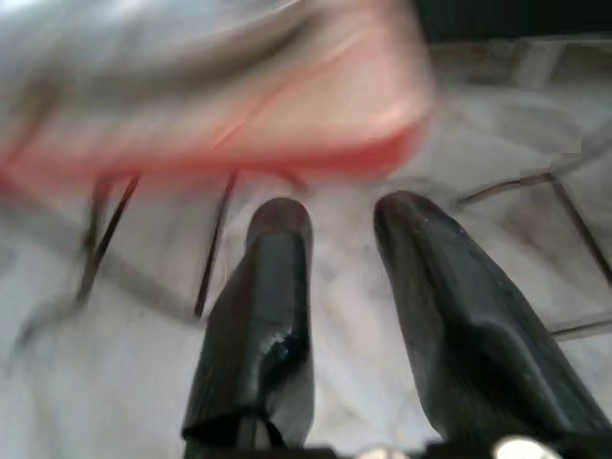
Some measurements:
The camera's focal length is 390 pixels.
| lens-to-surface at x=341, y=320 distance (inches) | 34.4 |
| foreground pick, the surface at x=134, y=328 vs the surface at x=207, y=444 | surface at x=207, y=444 |
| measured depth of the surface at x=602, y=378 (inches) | 30.9 |
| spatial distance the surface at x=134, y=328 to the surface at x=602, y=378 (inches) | 39.5 |
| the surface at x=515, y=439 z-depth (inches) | 4.4 |
